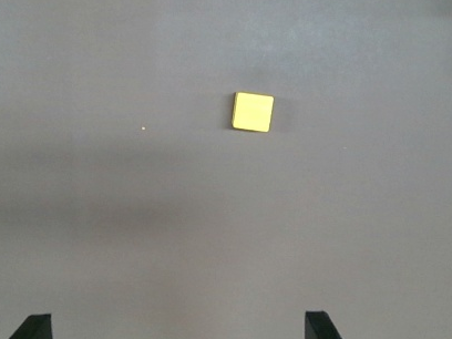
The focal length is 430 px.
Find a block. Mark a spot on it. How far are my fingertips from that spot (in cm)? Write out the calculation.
Where the fingertips would meet: pixel (179, 320), depth ≈ 16.4 cm
Block: pixel (254, 112), depth ≈ 58.9 cm
Forward = object depth - fingertip depth = 58.9 - 16.4 = 42.5 cm
Right of the fingertips ≈ 7.4 cm
Down from the fingertips ≈ -13.1 cm
Straight-line distance = √(forward² + right² + down²) = √(42.5² + 7.4² + (-13.1)²) = 45.1 cm
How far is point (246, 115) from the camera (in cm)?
59.1
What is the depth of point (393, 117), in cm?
63.0
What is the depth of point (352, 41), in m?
0.610
